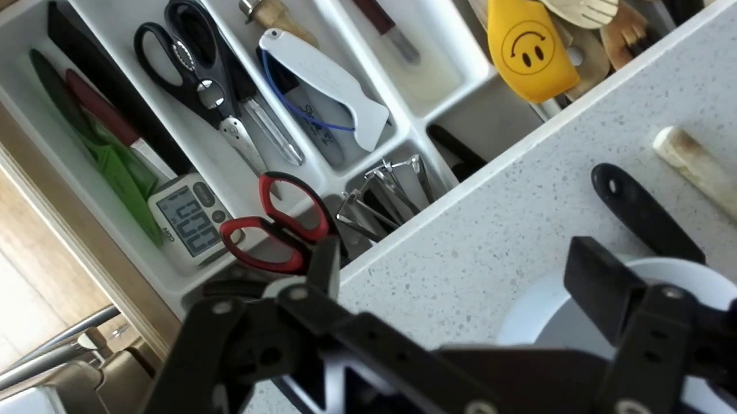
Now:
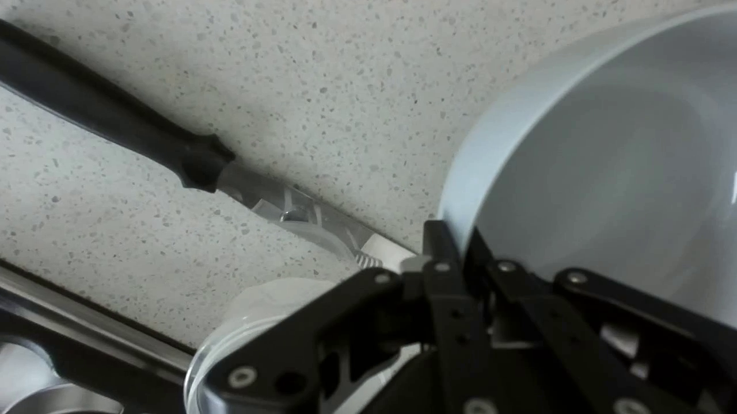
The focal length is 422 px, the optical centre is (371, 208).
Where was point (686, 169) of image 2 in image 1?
out of view
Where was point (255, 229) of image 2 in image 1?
out of view
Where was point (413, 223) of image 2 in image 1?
out of view
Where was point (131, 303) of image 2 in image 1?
out of view
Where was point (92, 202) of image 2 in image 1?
out of view
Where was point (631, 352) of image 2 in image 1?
on the gripper
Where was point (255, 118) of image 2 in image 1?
out of view
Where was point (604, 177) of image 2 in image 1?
out of view
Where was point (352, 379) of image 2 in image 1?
on the gripper
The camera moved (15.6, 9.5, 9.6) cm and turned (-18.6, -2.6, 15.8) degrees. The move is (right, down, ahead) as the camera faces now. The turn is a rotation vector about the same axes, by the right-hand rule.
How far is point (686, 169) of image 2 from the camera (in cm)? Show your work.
Match in image 1: out of view, so can't triangulate
Depth ≈ 20.6 cm
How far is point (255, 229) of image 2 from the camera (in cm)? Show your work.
Match in image 1: out of view, so can't triangulate
Depth ≈ 27.2 cm
